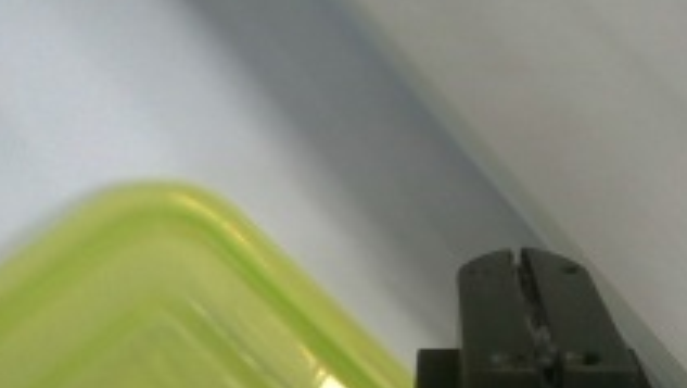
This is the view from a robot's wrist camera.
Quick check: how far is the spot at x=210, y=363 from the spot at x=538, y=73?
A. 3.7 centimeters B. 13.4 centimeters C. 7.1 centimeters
B. 13.4 centimeters
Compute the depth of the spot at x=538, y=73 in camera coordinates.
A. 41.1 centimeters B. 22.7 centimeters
B. 22.7 centimeters
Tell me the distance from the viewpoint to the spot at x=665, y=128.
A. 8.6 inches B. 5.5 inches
A. 8.6 inches
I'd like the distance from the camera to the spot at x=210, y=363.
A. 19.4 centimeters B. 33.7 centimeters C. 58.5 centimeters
A. 19.4 centimeters
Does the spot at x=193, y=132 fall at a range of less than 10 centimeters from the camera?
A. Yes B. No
B. No
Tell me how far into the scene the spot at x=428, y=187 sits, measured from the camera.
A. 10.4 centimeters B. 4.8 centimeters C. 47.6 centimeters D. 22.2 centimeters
D. 22.2 centimeters
